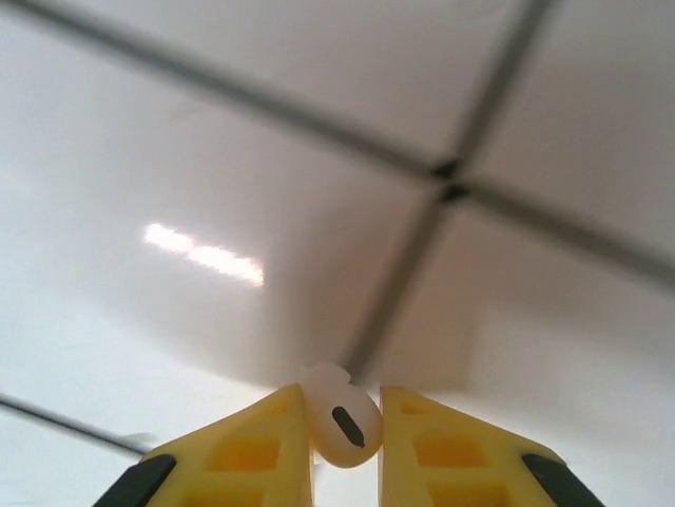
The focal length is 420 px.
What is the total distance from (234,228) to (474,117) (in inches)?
2.04

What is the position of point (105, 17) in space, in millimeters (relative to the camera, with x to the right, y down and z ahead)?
(-42, -43, 74)

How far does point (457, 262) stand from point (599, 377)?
44 millimetres

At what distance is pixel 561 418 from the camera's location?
0.10m

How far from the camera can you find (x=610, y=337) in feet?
0.29

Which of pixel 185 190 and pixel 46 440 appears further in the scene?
pixel 46 440

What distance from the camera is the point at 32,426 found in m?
0.12

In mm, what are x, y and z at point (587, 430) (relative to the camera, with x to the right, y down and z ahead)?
(60, 41, 99)

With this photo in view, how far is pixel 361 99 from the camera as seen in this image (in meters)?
0.08

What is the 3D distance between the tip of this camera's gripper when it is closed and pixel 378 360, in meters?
0.01

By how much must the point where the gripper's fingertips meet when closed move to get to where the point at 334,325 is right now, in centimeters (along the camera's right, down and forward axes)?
(-0.3, -1.9, 0.1)

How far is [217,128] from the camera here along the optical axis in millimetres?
80

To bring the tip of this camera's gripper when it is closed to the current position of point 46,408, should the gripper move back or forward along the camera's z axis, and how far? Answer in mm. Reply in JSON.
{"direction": "forward", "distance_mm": 20}

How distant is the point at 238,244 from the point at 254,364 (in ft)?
0.10

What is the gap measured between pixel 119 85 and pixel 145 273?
3.9cm

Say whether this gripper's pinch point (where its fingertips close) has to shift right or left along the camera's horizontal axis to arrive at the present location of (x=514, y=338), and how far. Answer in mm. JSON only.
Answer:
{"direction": "right", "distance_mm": 37}

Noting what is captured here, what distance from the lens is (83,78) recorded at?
79 mm

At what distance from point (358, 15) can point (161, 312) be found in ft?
0.25

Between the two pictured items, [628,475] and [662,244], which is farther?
[628,475]

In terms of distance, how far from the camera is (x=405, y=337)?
3.70 inches

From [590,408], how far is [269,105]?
98mm

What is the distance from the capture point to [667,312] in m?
0.09

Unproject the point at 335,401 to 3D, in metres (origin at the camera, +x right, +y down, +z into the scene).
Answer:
(0.000, 0.029, 0.085)

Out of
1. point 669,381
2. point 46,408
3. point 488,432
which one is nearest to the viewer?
point 488,432

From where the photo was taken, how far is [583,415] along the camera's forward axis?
0.321ft

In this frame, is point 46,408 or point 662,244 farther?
point 46,408

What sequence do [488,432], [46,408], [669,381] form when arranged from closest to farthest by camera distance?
[488,432] → [669,381] → [46,408]
